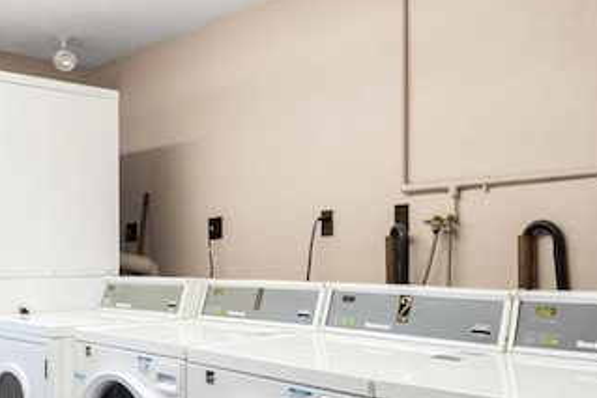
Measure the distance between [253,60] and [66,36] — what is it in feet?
4.06

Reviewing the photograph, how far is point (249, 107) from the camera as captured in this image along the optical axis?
3.52 metres

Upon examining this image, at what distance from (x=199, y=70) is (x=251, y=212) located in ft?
2.99

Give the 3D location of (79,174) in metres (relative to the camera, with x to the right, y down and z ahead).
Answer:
(-1.09, -0.12, 3.39)

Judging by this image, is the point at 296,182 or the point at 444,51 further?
the point at 296,182

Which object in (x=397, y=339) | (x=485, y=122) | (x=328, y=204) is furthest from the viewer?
(x=328, y=204)

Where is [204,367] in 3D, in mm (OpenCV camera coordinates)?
(-270, 485, 1924)

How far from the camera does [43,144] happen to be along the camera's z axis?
326cm

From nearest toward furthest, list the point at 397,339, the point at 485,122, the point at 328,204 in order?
the point at 397,339 → the point at 485,122 → the point at 328,204

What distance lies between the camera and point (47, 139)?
3.28 m

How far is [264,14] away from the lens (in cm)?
350

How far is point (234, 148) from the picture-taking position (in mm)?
3587

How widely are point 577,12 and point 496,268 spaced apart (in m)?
0.91

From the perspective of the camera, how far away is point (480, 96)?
2.63 m

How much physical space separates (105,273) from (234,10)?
1.51m

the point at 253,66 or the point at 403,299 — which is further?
the point at 253,66

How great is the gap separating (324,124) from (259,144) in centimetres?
44

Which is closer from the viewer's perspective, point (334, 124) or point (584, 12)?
point (584, 12)

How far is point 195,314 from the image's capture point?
114 inches

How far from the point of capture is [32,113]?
3.23m

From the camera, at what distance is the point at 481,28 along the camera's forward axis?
2649 mm

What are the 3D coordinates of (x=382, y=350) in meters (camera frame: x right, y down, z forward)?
(0.24, 0.44, 1.98)

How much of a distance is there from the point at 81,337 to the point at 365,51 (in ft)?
5.46
